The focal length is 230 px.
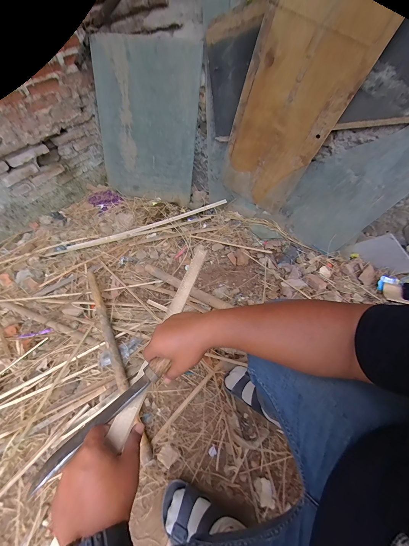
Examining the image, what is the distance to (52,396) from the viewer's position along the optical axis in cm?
77.7

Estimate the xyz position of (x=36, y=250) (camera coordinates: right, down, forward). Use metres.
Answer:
(-0.912, -0.123, 1.245)

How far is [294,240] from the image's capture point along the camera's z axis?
112.1 cm

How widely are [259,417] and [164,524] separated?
1.129ft

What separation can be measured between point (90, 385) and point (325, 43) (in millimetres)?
1305

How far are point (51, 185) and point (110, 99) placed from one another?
23.89 inches

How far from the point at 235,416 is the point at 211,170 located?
1.199 meters

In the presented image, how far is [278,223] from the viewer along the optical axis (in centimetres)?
117.6

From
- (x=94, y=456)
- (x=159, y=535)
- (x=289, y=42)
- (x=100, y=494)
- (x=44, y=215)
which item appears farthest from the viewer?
(x=44, y=215)

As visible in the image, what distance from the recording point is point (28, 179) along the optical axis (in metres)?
1.289

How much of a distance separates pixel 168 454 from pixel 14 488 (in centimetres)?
44.2

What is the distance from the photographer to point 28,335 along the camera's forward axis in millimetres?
921

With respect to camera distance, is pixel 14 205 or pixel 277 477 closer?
pixel 277 477

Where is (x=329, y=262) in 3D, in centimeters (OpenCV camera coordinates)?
(54.9, -4.8, 101.1)

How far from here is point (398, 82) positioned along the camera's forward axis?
0.614 metres

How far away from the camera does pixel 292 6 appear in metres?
0.690

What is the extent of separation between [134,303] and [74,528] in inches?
31.77

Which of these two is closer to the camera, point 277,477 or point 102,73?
point 277,477

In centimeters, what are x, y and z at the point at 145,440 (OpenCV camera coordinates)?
(-17.0, 48.7, 66.7)

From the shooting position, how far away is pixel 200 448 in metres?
0.674

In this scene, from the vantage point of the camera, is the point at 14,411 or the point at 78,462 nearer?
the point at 78,462

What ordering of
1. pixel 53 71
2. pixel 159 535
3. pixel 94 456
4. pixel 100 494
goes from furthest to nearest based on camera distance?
pixel 53 71, pixel 159 535, pixel 94 456, pixel 100 494

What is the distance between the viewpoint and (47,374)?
81.2 centimetres
